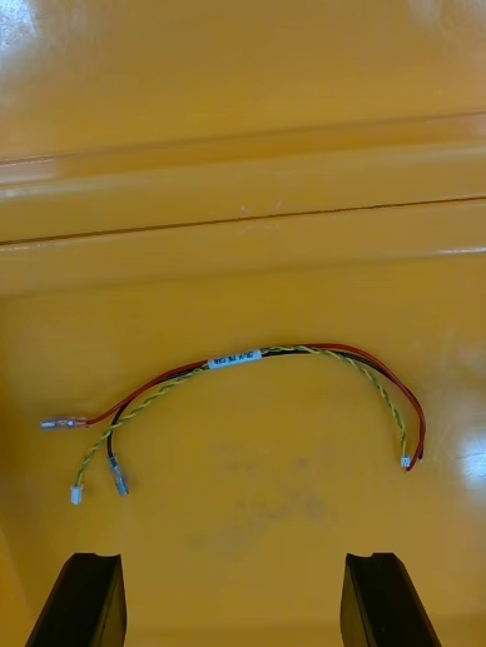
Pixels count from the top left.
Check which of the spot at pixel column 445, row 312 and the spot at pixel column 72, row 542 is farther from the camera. The spot at pixel column 72, row 542.
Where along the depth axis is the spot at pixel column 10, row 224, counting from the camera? Approx. 13.5 centimeters.
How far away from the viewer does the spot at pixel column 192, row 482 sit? Approx. 24.4 centimeters.
